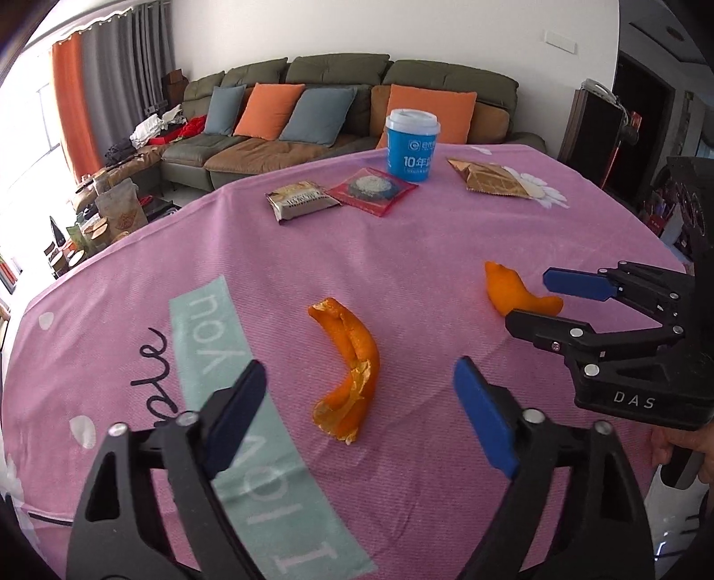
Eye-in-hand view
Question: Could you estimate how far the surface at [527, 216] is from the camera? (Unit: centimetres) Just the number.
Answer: 25.6

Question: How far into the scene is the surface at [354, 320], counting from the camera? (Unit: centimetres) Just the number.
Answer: 14.9

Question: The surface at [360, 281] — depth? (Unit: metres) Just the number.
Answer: 0.184

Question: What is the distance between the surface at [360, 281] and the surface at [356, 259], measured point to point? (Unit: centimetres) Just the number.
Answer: 2.2

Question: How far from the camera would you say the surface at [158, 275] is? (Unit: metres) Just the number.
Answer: 0.180

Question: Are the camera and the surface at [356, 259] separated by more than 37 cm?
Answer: no

